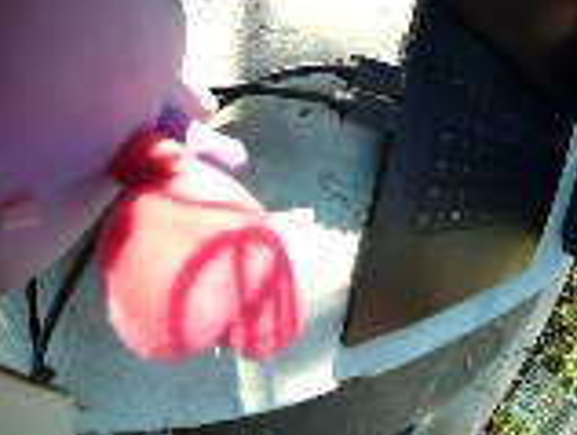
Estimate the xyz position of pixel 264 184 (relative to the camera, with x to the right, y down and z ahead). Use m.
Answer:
(-0.012, -0.016, 0.144)

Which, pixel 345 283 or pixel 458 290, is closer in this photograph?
pixel 345 283

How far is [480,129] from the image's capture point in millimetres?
166

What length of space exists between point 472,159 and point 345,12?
0.14 meters

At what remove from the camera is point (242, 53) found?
0.11 m

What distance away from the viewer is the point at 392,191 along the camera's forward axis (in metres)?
0.15

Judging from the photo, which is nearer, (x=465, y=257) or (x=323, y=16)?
(x=323, y=16)

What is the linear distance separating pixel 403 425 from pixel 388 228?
206.2cm

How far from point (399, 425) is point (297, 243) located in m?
2.02

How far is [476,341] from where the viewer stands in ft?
4.96

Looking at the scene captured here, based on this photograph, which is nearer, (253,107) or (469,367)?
(253,107)

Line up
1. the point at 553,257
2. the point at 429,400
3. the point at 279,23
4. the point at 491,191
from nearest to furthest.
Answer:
the point at 279,23 → the point at 491,191 → the point at 553,257 → the point at 429,400

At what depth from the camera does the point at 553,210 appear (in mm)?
326

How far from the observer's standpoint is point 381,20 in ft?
0.41

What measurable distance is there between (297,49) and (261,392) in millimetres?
231

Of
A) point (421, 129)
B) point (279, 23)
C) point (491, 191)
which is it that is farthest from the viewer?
point (491, 191)

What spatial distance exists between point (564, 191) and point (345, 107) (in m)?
0.50

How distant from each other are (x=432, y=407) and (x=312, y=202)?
2.24 metres

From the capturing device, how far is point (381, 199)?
0.505ft

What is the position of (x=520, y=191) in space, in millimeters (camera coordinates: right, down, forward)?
(242, -24, 222)

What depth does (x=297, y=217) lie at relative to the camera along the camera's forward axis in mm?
157

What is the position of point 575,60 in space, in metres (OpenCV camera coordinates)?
(0.228, -0.133, 0.121)

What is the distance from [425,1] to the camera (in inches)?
4.48
